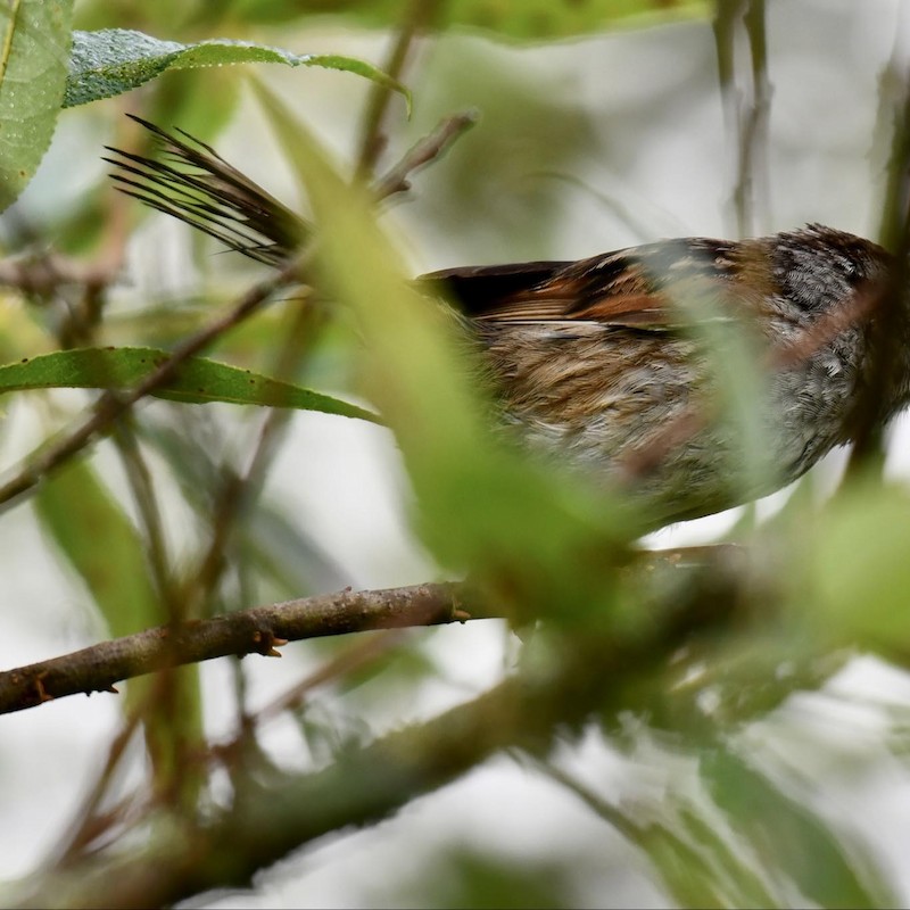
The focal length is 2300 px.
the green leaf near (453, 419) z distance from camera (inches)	10.3
